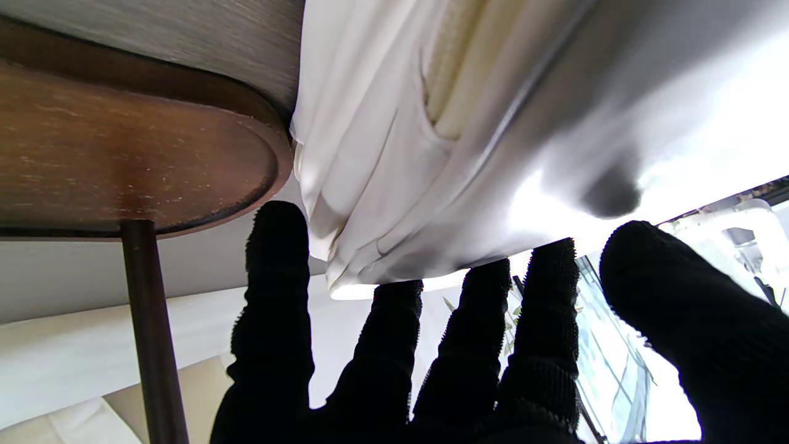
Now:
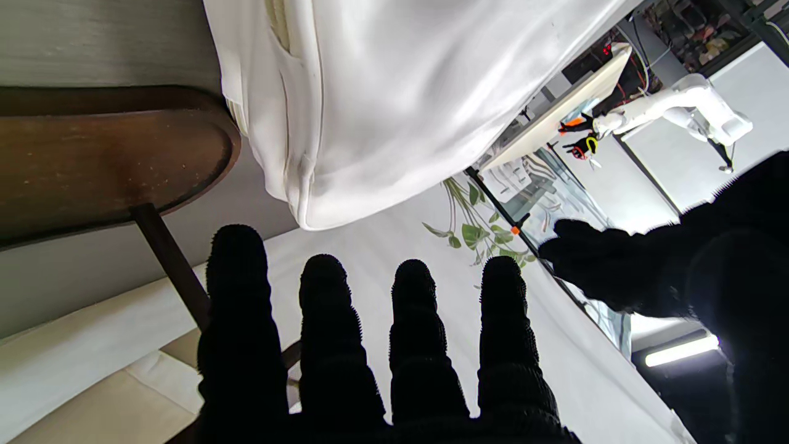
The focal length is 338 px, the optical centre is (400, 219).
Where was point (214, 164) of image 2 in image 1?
[246, 192]
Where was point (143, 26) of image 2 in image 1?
out of view
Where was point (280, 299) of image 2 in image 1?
hidden
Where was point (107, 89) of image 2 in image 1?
[135, 56]
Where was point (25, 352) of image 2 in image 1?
out of view
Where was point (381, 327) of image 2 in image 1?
hidden
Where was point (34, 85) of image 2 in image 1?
[22, 17]
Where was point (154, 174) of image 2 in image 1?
[166, 187]
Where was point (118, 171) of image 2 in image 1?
[115, 173]
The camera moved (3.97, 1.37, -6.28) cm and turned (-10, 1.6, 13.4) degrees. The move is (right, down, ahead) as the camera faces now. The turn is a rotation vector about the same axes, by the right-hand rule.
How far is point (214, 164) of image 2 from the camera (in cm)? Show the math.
Same point in image 1: (246, 192)
Lens distortion: small
Without the rotation = (246, 192) rotated by (10, -1.6, -13.4) degrees = (222, 170)
Shift in x = 222 - 214 = 8 px, too small to triangulate
Estimated depth ≈ 24.3 cm
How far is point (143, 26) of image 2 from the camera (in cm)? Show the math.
Same point in image 1: out of view, so can't triangulate
Estimated depth ≈ 14.6 cm
